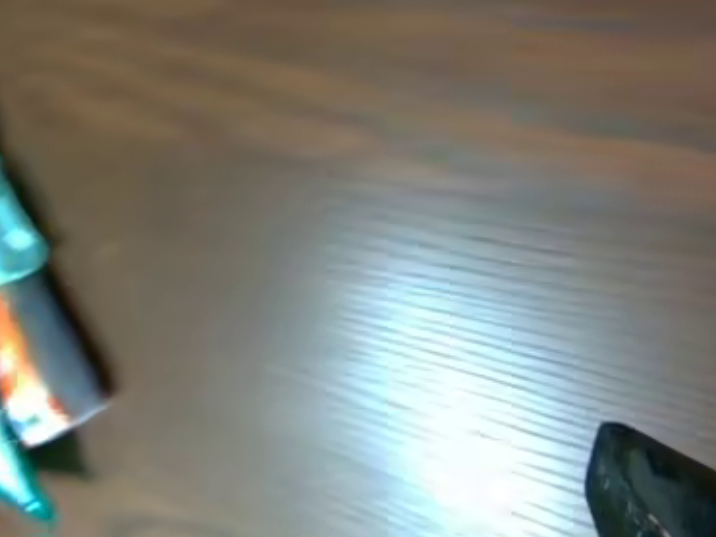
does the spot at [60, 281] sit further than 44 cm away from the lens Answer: no
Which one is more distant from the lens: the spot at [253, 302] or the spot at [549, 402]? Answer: the spot at [253, 302]
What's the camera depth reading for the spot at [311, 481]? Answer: 25.8 cm
